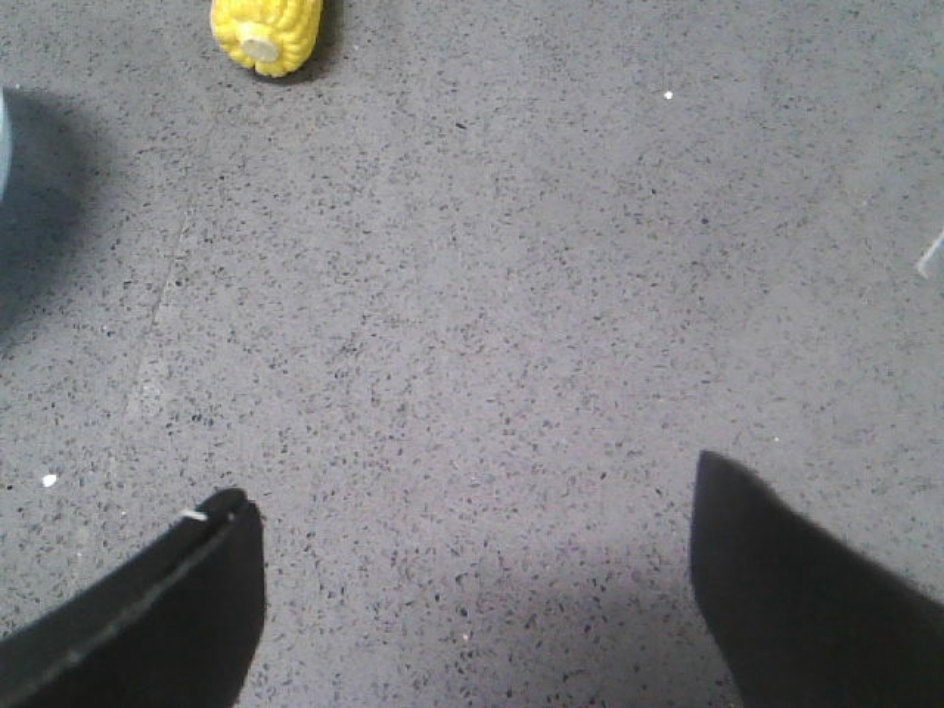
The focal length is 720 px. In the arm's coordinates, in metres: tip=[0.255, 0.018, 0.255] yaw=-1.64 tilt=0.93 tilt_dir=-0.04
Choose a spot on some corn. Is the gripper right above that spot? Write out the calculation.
Corn: pixel (267, 36)
Where the gripper would land: (502, 674)
Error right in the image ≈ -0.101 m
Error up in the image ≈ 0.276 m
Image right, in the arm's axes = (cos(yaw), sin(yaw)) = (cos(-1.64), sin(-1.64)) = (-0.069, -0.998)
Image up, in the arm's axes = (-sin(yaw), cos(yaw)) = (0.998, -0.069)
Move = error right × image right + error up × image up = -0.101 × (-0.069, -0.998) + 0.276 × (0.998, -0.069) = (0.282, 0.082) m
New position = tip + move = (0.255, 0.018) + (0.282, 0.082) = (0.537, 0.100) m
Length of the move = √(0.282² + 0.082²) = 0.294 m
Lined up (within 0.02 m)? 0.294 ≥ 0.02, so no
